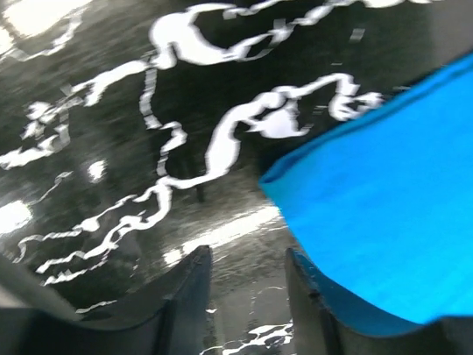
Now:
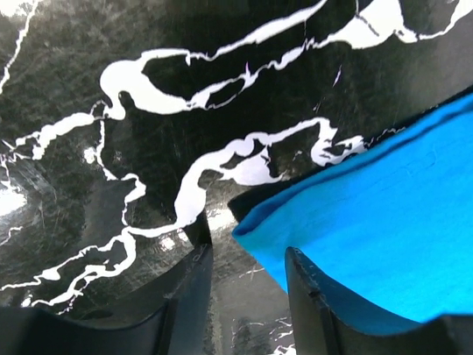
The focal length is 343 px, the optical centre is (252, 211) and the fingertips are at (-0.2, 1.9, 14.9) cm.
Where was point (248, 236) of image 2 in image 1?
[273, 185]
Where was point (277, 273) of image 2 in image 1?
[297, 229]
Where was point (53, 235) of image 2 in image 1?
[97, 183]
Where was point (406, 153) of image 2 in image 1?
[416, 110]
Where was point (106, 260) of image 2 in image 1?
[141, 211]
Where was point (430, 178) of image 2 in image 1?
[437, 136]
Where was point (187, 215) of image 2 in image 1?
[218, 166]
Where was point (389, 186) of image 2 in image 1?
[401, 143]
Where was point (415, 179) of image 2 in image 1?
[424, 136]
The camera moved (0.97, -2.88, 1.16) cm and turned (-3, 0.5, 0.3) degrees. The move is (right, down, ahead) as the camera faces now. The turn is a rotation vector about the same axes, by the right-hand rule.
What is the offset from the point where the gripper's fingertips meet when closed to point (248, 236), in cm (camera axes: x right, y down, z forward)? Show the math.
Same point in image 1: (273, 185)
Lens distortion: small
Corrected for the turn = (273, 185) rotated by (3, -0.5, -0.3) degrees = (270, 167)
Parallax in y = 167 − 236 = -69 px
Pixels from centre = 167 − 211 = -44 px
Depth = (focal length × move down − pixels from centre × move ahead) / parallax = (343 × (-2.88) − (-44) × 1.16) / (-69) = (-987.84 − (-51.04)) / (-69) = -936.8 / (-69) = 13.6 cm
Right of the camera = (x − centre x) × depth / focal length = (248 − 252) × 13.6 / 343 = -0.2 cm
Down from the camera = (y − centre y) × depth / focal length = (236 − 211) × 13.6 / 343 = 1.0 cm
From the fingertips = (right, down, depth) − fingertips = (-0.2, 1.0, 13.6) − (-0.2, 1.9, 14.9) = (0.0, -0.9, -1.3) cm
Would closing now pinch that exact spot? maybe
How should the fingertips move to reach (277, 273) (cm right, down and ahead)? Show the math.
Same point in image 1: (297, 229)
Lens distortion: small
Corrected for the turn = (297, 229) rotated by (3, -0.5, -0.3) degrees = (294, 211)
Parallax in y = 211 − 273 = -62 px
Pixels from centre = 211 − 211 = 0 px
Depth = (focal length × move down − pixels from centre × move ahead) / parallax = (343 × (-2.88) − 0 × 1.16) / (-62) = (-987.84 − 0) / (-62) = -987.84 / (-62) = 15.9 cm
Right of the camera = (x − centre x) × depth / focal length = (277 − 252) × 15.9 / 343 = 1.2 cm
Down from the camera = (y − centre y) × depth / focal length = (273 − 211) × 15.9 / 343 = 2.9 cm
From the fingertips = (right, down, depth) − fingertips = (1.2, 2.9, 15.9) − (-0.2, 1.9, 14.9) = (1.4, 1.0, 1.0) cm
Would closing now pinch that exact spot? maybe
